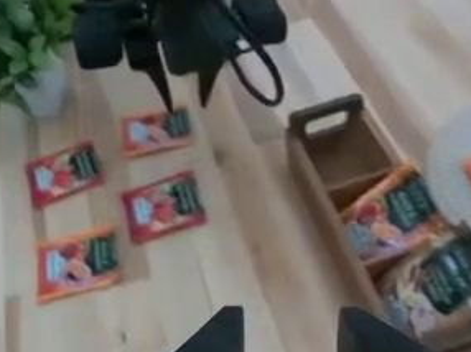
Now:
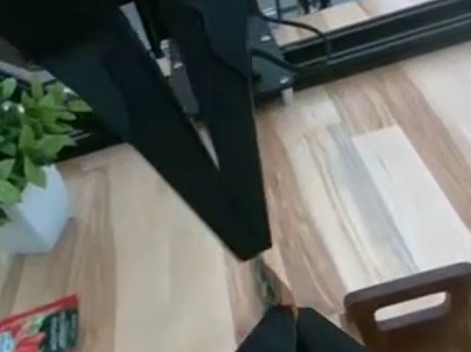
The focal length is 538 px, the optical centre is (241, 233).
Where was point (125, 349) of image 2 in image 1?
[137, 169]
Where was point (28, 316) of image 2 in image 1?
[57, 156]
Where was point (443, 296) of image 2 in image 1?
[344, 114]
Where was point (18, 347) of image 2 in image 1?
[56, 176]
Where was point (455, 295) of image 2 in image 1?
[350, 113]
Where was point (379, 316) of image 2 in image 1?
[308, 127]
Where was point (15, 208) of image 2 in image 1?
[41, 76]
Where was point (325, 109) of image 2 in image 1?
hidden
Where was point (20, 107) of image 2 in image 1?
out of view
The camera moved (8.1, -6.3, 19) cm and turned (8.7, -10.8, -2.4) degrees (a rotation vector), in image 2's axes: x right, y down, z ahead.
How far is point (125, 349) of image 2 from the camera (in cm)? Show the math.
In image 1: (137, 169)
Lens distortion: small
Without the rotation = (137, 169) rotated by (-8.7, 10.8, 2.4) degrees = (241, 250)
Disparity in x = 241 − 125 = 116 px
Pixels from centre = 241 − 241 = 0 px
Depth = (focal length × move right − pixels from centre × move ahead) / disparity = (538 × 8.1 − 0 × 19) / 116 = (4357.8 − 0) / 116 = 4357.8 / 116 = 37.6 cm
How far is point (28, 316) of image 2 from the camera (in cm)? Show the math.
In image 1: (57, 156)
Lens distortion: small
Without the rotation = (57, 156) rotated by (-8.7, 10.8, 2.4) degrees = (168, 235)
Disparity in x = 168 − 28 = 140 px
Pixels from centre = 168 − 241 = -73 px
Depth = (focal length × move right − pixels from centre × move ahead) / disparity = (538 × 8.1 − (-73) × 19) / 140 = (4357.8 − (-1387)) / 140 = 5744.8 / 140 = 41.0 cm
